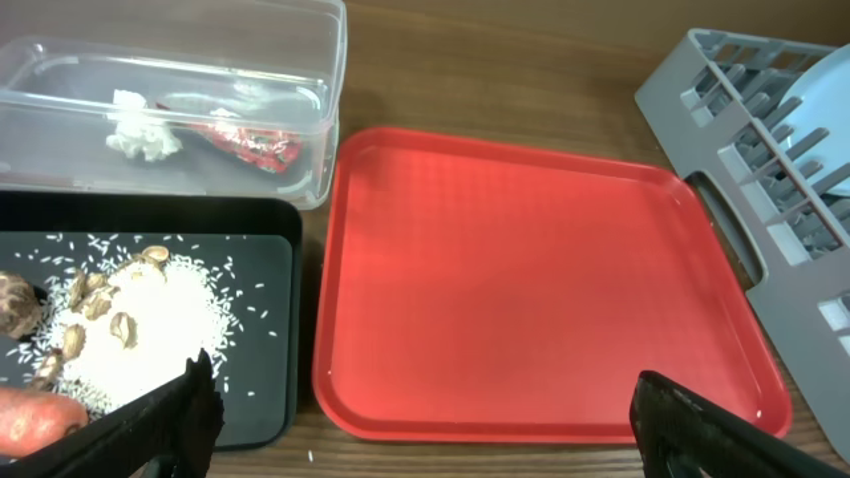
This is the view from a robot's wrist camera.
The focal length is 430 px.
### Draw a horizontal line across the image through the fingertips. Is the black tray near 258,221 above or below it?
Above

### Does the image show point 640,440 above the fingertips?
No

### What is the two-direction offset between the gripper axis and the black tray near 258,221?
Left by 139 mm / down by 71 mm

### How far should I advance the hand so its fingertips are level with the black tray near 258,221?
257 mm

